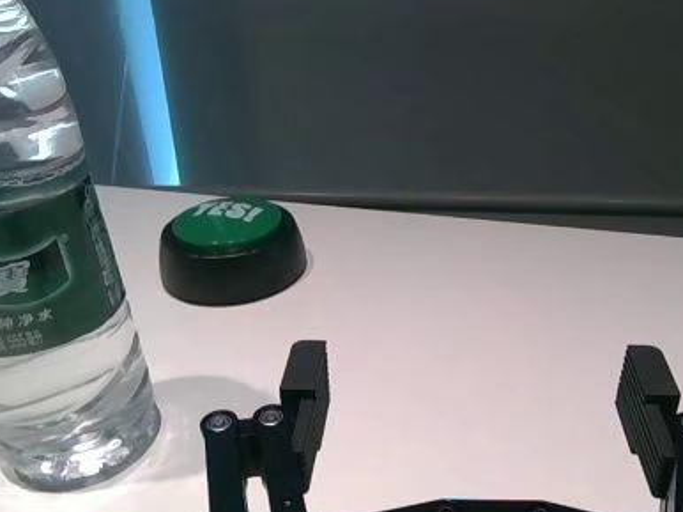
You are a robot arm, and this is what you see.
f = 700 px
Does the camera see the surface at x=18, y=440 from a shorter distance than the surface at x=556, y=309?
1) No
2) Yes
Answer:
2
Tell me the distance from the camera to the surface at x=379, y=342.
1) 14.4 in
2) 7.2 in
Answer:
1
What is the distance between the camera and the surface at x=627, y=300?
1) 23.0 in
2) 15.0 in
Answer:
2
